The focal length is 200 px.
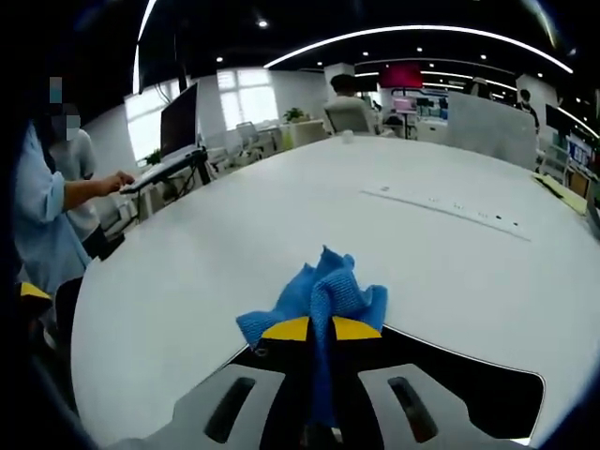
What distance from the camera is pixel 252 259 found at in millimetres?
216

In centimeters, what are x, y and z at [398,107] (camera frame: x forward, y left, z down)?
(218.3, -125.1, -173.2)

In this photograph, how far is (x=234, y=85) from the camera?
12.076 ft

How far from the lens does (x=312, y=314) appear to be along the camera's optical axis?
0.360ft

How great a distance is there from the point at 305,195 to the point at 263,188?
0.379ft

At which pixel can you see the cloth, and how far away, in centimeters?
(319,295), 11.4 centimeters

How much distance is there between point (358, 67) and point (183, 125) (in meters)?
6.98

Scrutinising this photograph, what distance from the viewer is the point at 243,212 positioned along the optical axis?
325 mm

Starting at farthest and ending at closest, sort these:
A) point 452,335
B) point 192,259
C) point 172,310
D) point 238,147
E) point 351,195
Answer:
point 238,147 > point 351,195 > point 192,259 > point 172,310 > point 452,335

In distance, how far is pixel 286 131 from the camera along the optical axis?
11.286 ft

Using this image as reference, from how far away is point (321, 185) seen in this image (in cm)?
37.4

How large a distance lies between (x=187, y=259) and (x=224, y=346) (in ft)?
0.51

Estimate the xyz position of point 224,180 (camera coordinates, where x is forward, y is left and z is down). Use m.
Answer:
(0.546, 0.261, -0.150)

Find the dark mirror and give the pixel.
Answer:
[469, 384]

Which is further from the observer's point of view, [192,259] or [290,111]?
[290,111]

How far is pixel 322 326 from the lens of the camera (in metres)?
0.10

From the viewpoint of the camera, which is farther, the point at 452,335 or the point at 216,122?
the point at 216,122

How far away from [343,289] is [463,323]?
0.347 ft

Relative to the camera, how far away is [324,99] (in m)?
5.63
